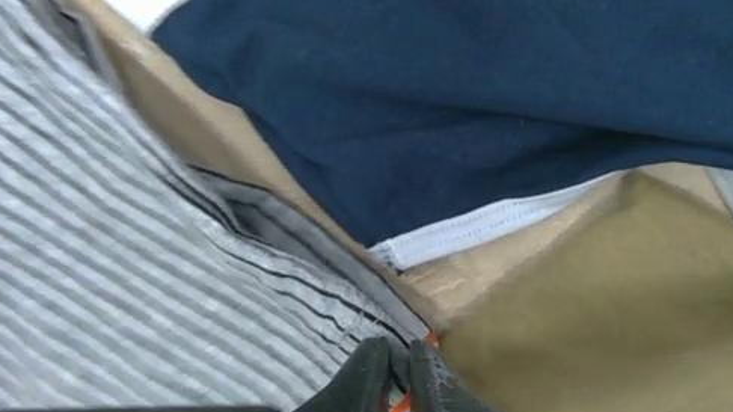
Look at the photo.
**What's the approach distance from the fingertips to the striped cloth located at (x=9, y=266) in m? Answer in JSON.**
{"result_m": 0.036}

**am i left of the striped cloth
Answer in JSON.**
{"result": false}

